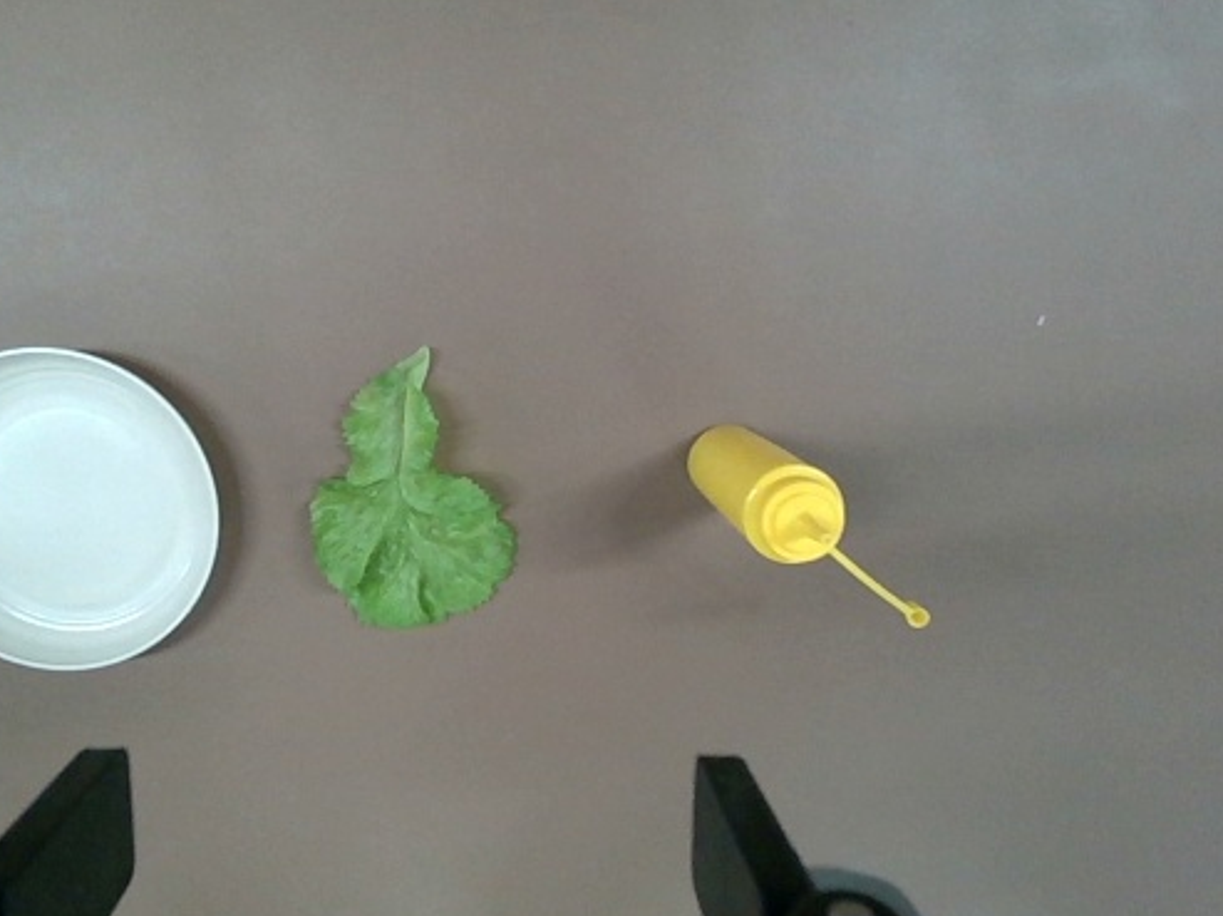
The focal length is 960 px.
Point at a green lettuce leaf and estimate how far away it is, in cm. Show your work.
Position in the image: (415, 542)
Opposite edges: (350, 410), (448, 614)
Size in the image = sqrt((448 - 350)**2 + (614 - 410)**2) = 226 px
Actual size ~ 13.9 cm
Depth = focal length * actual size / size in the image = 960 * 13.9 / 226 = 59.0 cm
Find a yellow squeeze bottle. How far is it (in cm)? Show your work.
Position in the image: (780, 500)
Opposite edges: (781, 563), (843, 501)
Size in the image = sqrt((843 - 781)**2 + (563 - 501)**2) = 88 px
Actual size ~ 4.0 cm
Depth = focal length * actual size / size in the image = 960 * 4.0 / 88 = 43.6 cm
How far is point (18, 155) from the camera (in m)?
0.556
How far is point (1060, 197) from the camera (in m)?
0.554
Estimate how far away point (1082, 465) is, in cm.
58.1
